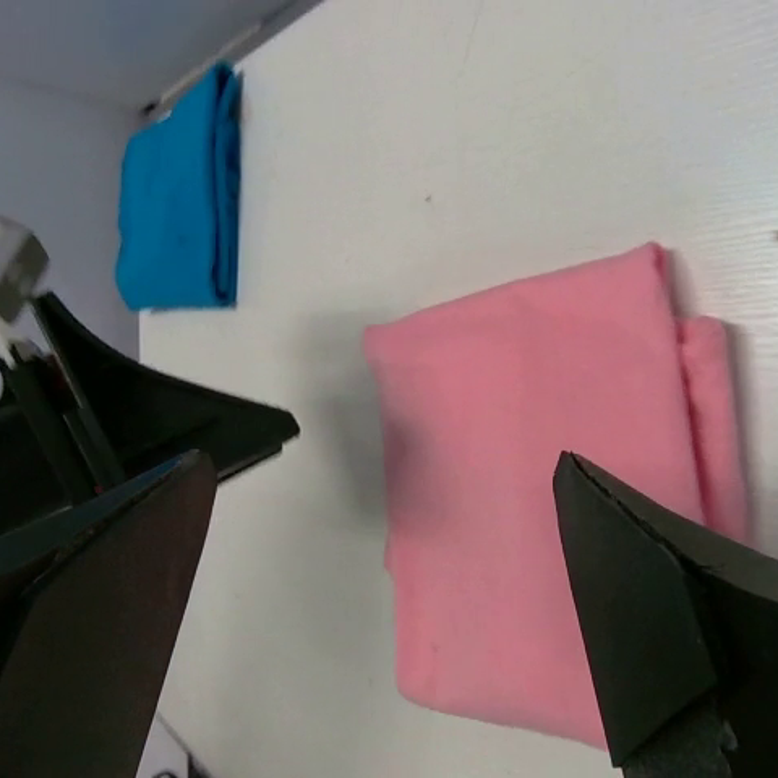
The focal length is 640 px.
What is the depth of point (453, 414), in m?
0.357
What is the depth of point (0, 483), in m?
0.275
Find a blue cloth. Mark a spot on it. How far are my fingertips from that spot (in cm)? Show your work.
Where the fingertips would meet: pixel (383, 469), depth ~ 14.9 cm
Blue cloth: pixel (180, 166), depth ~ 58.9 cm
Forward = object depth - fingertip depth = 58.9 - 14.9 = 44.0 cm
Right of the fingertips ~ -20.8 cm
Down from the fingertips ~ -23.3 cm
Distance = sqrt(forward**2 + right**2 + down**2) = sqrt(44.0**2 + (-20.8)**2 + (-23.3)**2) = 54.0 cm
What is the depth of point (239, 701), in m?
0.601
